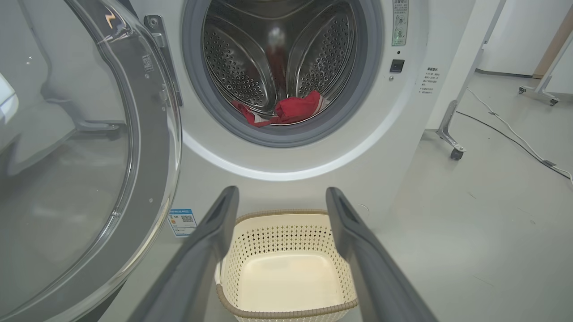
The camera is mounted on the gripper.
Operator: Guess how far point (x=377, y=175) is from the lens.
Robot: 50.0 cm
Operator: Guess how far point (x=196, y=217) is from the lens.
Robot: 54.4 cm
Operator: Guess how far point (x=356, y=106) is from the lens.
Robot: 40.4 cm
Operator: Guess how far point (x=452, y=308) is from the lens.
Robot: 53.6 cm
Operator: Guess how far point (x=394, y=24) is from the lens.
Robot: 32.3 cm
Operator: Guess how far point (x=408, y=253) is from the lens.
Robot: 64.2 cm
